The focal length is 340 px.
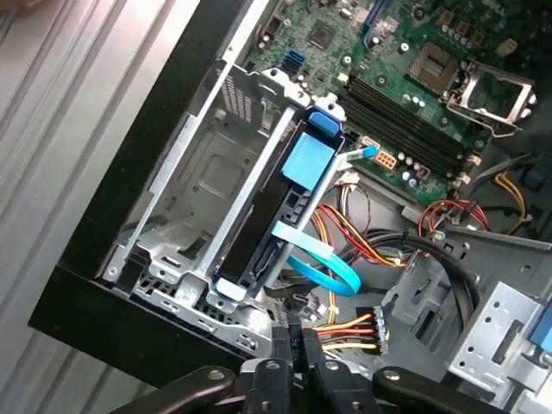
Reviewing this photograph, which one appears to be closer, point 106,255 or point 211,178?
point 106,255

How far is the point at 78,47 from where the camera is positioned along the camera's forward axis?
0.325m

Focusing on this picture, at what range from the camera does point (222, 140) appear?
33.7 centimetres

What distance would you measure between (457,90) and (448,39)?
2.02 inches

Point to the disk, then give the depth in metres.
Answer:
(260, 226), 0.194 metres

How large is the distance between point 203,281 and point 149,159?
0.073 meters

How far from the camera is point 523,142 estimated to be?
0.323 meters

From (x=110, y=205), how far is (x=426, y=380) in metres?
0.152

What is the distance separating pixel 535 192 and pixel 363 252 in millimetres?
227

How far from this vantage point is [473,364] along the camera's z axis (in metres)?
0.199

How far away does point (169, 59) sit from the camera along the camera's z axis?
164mm

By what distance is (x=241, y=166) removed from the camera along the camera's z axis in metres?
0.339

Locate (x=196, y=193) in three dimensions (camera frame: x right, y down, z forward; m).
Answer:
(-0.079, -0.018, 0.338)

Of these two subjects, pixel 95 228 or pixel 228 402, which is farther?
pixel 95 228

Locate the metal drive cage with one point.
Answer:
[185, 194]

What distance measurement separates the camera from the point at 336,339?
0.551 ft

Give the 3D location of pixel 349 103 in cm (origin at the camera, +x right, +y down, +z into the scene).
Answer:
(7.0, -10.3, 32.3)

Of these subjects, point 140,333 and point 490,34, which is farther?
point 490,34

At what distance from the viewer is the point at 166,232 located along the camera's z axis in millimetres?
249
